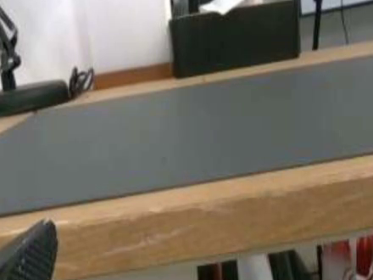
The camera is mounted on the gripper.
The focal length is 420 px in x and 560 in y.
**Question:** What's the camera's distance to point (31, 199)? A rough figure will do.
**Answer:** 28 cm

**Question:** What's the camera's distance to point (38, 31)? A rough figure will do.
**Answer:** 95 cm

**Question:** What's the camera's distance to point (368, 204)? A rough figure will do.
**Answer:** 24 cm

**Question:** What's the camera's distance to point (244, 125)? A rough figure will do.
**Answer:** 37 cm

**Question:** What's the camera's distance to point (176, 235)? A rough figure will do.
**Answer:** 24 cm

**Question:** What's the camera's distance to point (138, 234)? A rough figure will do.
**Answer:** 24 cm

